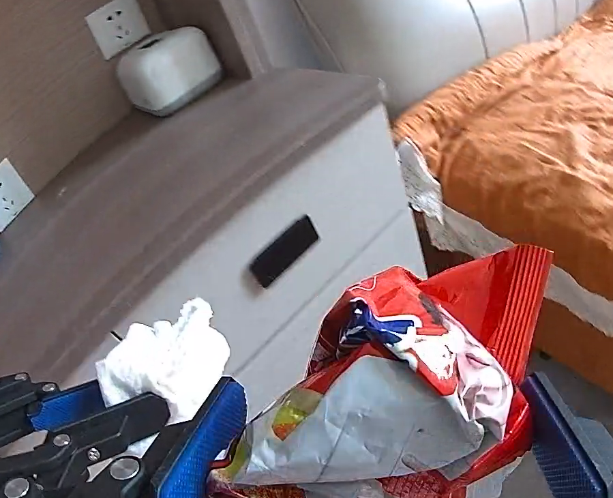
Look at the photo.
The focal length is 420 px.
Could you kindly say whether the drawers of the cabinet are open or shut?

The drawers appear to be shut.

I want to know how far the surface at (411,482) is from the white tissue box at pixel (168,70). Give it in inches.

20.8in

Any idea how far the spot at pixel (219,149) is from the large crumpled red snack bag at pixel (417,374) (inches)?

13.5in

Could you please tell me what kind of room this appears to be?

It appears to be a bedroom, with a bed beside a nightstand or cabinet.

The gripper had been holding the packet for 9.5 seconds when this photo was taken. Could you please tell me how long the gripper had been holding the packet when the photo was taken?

9.5 seconds

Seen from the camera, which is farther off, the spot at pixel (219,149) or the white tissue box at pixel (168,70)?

the white tissue box

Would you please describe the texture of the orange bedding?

Wrinkled and slightly shiny

